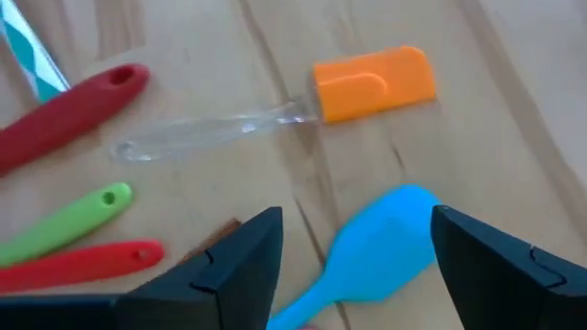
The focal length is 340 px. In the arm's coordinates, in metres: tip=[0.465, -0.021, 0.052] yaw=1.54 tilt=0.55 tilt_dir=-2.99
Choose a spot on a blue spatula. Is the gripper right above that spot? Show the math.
Blue spatula: pixel (371, 254)
Spot straight below the gripper: (367, 225)
Gap right in the image ≈ 0.001 m
Gap up in the image ≈ -0.014 m
Image right, in the arm's axes = (cos(yaw), sin(yaw)) = (cos(1.54), sin(1.54)) = (0.031, 1.000)
Image up, in the arm's axes = (-sin(yaw), cos(yaw)) = (-1.000, 0.031)
Move = gap right · image right + gap up · image up = 0.001 · (0.031, 1.000) + (-0.014) · (-1.000, 0.031) = (0.014, 0.001) m
Goal = tip + move = (0.465, -0.021) + (0.014, 0.001) = (0.479, -0.020) m
Length of the move = √(0.014² + 0.001²) = 0.014 m
Lined up (within 0.02 m)? 0.014 < 0.02, so yes
